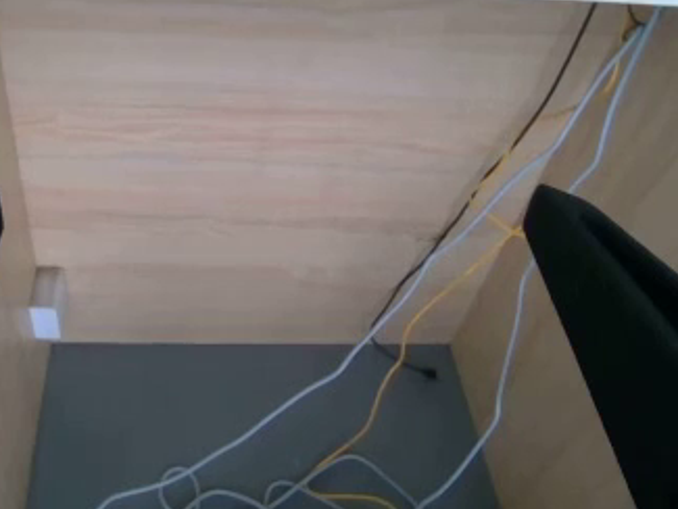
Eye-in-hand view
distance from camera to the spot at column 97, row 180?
88.1 centimeters
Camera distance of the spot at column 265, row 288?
112.7 centimeters
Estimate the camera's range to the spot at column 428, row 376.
126.8 centimeters
